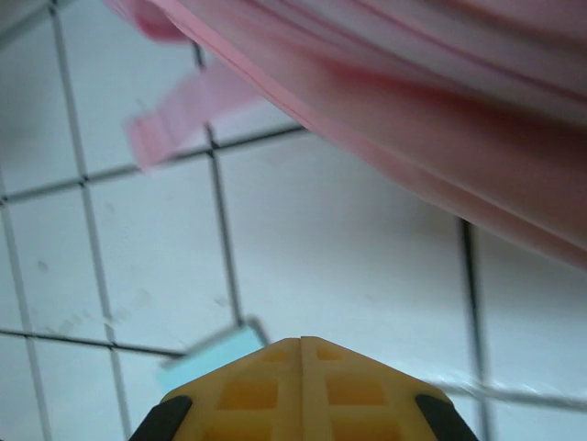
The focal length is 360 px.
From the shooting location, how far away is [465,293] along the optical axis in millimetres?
119

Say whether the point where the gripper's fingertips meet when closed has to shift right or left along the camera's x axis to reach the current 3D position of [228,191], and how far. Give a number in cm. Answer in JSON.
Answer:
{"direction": "left", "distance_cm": 3.1}

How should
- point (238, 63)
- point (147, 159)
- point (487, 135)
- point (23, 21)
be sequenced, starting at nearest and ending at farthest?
1. point (487, 135)
2. point (238, 63)
3. point (147, 159)
4. point (23, 21)

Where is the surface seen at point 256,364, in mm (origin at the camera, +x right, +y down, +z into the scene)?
(-8, 29, 75)

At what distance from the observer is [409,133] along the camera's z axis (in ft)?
0.354

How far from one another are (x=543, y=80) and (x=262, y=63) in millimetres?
86

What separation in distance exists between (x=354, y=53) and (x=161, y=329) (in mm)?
163

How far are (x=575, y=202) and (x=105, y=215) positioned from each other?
0.694 ft

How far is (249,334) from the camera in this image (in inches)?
6.45

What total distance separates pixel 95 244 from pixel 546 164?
22.0 centimetres

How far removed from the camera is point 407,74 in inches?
4.31

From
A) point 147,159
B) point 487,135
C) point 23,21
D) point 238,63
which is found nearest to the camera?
point 487,135

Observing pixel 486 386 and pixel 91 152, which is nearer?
pixel 486 386

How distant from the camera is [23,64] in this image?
0.740 ft

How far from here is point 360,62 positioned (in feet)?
0.374

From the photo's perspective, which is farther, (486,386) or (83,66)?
(83,66)

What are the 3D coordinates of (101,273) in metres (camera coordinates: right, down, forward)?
(-0.114, 0.029, 0.214)

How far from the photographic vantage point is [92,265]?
0.712ft

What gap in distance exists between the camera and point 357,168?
0.132 meters

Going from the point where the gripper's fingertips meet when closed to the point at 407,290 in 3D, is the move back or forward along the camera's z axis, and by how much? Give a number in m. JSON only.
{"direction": "forward", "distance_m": 0.035}

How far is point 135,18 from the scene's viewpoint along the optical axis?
0.172 meters

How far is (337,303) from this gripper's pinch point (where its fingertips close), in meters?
0.052

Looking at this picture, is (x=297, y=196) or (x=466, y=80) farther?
(x=297, y=196)

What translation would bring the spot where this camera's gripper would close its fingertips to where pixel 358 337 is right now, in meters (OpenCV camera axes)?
(0.023, 0.009, 0.047)

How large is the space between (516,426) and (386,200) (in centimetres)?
8.5

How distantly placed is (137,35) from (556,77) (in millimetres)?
175

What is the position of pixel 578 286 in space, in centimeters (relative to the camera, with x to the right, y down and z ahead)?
(8.3, 1.8, 10.5)
